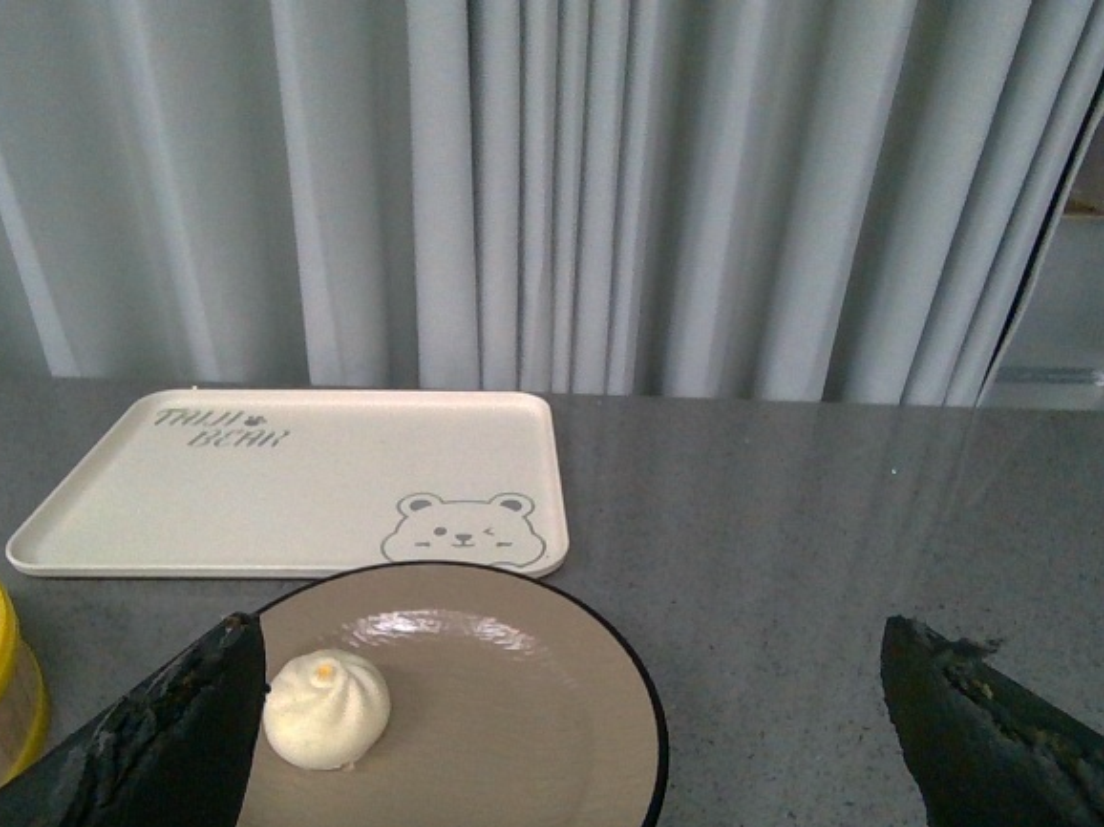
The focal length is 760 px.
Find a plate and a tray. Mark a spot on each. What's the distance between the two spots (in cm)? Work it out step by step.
Plate: at (505, 797), depth ≈ 33.6 cm
Tray: at (212, 482), depth ≈ 59.5 cm
Offset in the image plane ≈ 26.3 cm
Depth offset = 59.5 - 33.6 = 25.9 cm
Distance = √(offset in the image plane² + depth offset²) = √(26.3² + 25.9²) = 36.9 cm
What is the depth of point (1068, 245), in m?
0.653
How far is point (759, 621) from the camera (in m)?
0.460
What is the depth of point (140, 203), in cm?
69.3
